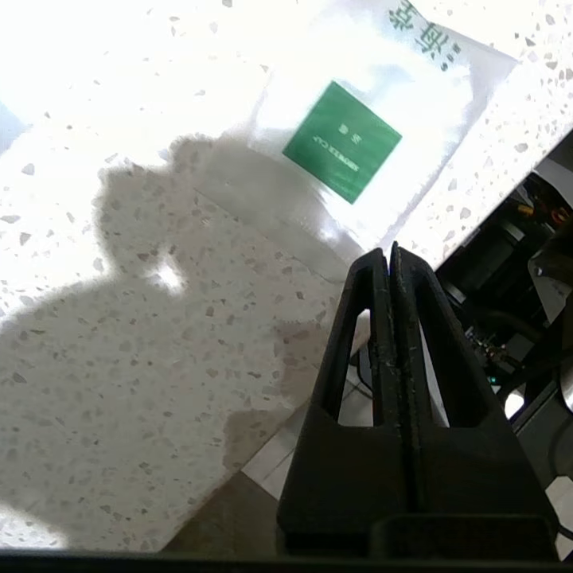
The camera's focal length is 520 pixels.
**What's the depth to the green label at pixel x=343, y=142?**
Around 0.168 metres

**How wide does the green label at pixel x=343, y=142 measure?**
Around 0.028 metres

